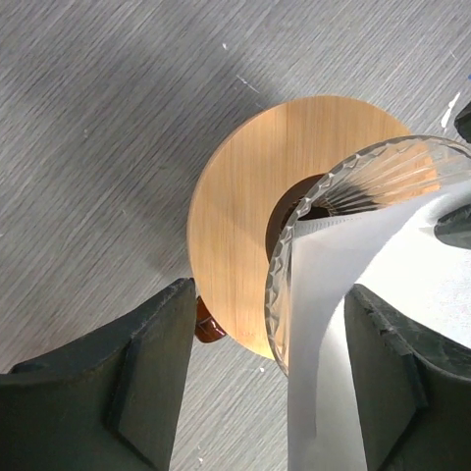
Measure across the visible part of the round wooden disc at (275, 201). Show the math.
Physical size ≈ 10.3 cm
Edges: (209, 310), (339, 97)
Apparent size = √((339 − 209)² + (310 − 97)²) = 250 px
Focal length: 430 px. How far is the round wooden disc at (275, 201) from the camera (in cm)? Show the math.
Distance = focal length × physical size / apparent size = 430 × 10.3 / 250 = 17.7 cm
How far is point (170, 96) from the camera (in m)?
0.244
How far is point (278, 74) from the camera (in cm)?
26.0
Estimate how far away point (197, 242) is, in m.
0.170
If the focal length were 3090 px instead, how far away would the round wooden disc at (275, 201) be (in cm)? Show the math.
Distance = focal length × physical size / apparent size = 3090 × 10.3 / 250 = 127.3 cm
